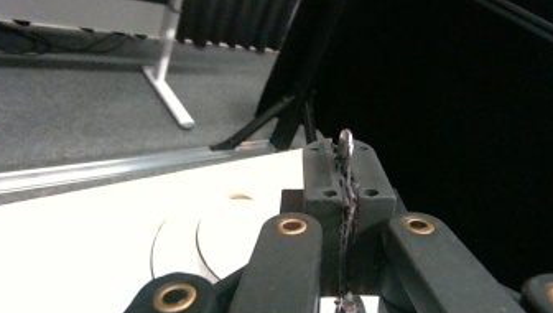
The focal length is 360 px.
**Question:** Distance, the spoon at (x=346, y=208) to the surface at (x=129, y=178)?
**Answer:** 1316 millimetres

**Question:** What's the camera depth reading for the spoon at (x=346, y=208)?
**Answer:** 79 millimetres

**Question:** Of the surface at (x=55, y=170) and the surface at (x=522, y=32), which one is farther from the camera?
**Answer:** the surface at (x=55, y=170)

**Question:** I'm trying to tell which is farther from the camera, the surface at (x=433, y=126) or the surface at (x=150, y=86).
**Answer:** the surface at (x=150, y=86)

